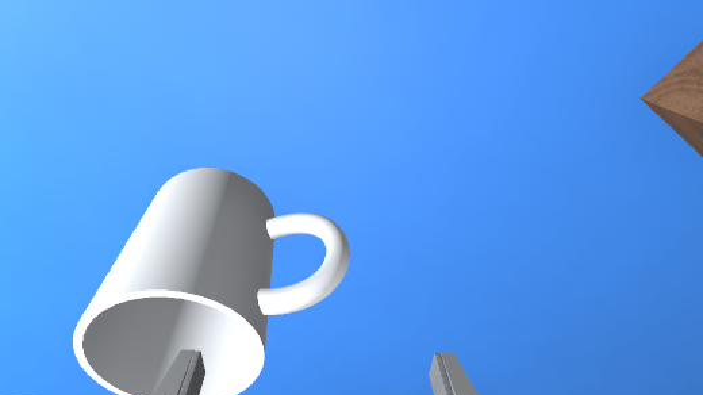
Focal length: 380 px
Can you tell me how I should move the hand, sideways, vertically and forward or back, to get to the mug (inches)? Use a full sentence.
I can touch the mug with my fingertips by moving 1.5 inches to the left, 0.8 inches up and 0.9 inches forward.

With depth held fixed, what translation aligns the gripper with the spot at (340, 77) (inches)? Use a full sentence.
The gripper is lined up with the spot at (340, 77) once it moves 0.4 inches to the right and 2.7 inches up.

how far is the hand from the spot at (154, 263) at the finger tips
Answer in inches. Use a full sentence.
The distance from the fingertips to the spot at (154, 263) is 2.5 inches.

Describe the move, relative to the hand, that would put the fingertips at the spot at (68, 84). Answer in inches. Use a full sentence.
Relative to the jaws and in their own frame, the spot at (68, 84) is 4.3 inches to the left, 2.7 inches up and 3.4 inches forward.

Report the distance the spot at (340, 77) lies ahead of the fingertips along the gripper's heading. Answer in inches. Use a full sentence.
Moving straight along its axis, the tool tip reaches the level of the spot at (340, 77) after 3.7 inches.

